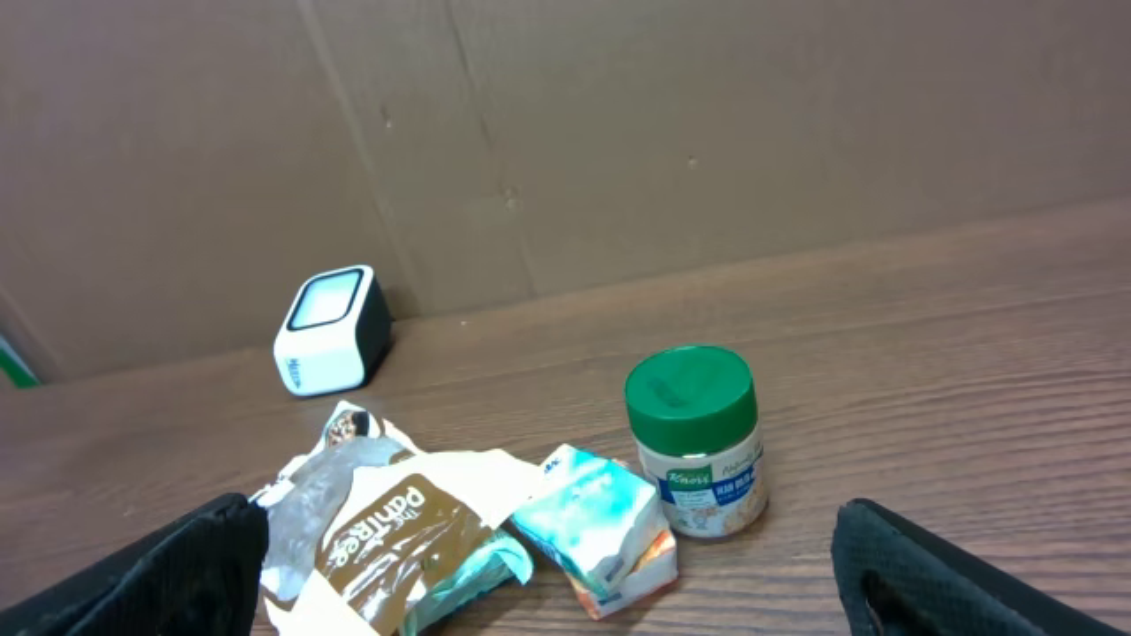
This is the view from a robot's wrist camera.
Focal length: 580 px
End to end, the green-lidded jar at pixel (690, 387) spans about 99 mm.
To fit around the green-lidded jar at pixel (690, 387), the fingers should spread 60 mm.
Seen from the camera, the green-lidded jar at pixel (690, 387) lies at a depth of 285 mm.
